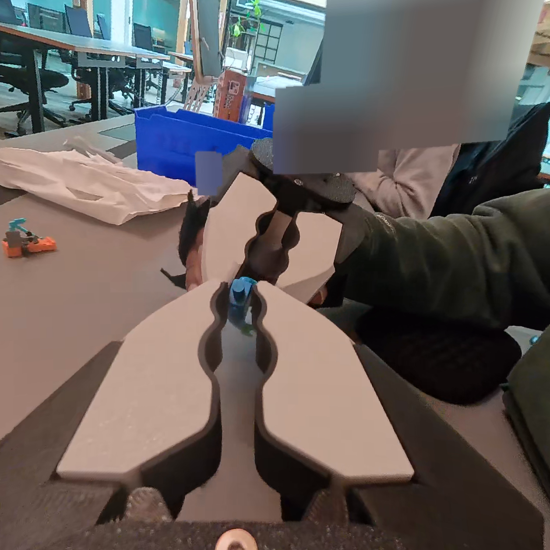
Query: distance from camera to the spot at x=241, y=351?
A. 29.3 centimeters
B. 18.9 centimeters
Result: A. 29.3 centimeters
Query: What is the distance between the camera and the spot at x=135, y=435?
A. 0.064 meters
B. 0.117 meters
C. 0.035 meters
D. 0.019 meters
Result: A. 0.064 meters
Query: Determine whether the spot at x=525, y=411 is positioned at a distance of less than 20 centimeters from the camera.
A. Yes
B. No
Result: B. No
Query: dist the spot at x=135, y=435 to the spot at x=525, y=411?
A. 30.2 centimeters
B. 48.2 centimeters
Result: A. 30.2 centimeters
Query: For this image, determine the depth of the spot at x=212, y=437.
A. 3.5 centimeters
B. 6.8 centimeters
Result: B. 6.8 centimeters
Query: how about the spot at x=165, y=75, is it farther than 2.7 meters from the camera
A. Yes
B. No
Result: A. Yes
